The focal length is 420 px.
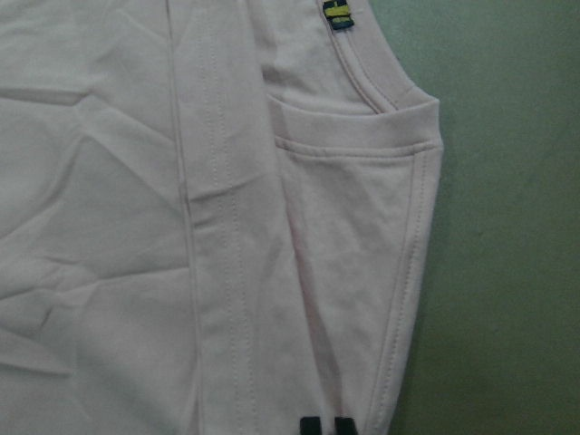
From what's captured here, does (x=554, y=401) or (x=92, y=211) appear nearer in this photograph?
(x=554, y=401)

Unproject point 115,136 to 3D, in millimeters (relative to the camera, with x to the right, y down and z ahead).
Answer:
(-81, -37, 194)

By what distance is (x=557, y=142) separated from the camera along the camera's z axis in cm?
18.5

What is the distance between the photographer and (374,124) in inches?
7.43

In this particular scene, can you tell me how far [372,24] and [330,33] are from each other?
2.1 cm

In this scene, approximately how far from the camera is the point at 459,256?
0.575 feet

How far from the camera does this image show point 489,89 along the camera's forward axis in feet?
0.630

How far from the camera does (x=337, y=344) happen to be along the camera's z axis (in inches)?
6.66

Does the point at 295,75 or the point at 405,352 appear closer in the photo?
the point at 405,352

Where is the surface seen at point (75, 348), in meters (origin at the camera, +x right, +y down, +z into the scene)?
(-0.089, 0.055, 0.173)

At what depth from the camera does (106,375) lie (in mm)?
170

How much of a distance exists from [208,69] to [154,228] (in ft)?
0.261

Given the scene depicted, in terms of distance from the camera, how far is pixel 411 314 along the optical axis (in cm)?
17.0

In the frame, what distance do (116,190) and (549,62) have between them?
0.680 feet

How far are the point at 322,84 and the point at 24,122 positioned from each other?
5.60 inches

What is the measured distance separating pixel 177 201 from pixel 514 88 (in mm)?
161

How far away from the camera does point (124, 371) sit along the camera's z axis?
0.170 m

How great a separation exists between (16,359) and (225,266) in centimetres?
9.4

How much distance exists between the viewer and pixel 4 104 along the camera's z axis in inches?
7.94

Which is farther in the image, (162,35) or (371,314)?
(162,35)

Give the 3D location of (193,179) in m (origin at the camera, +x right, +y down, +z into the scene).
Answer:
(-0.044, -0.016, 0.187)
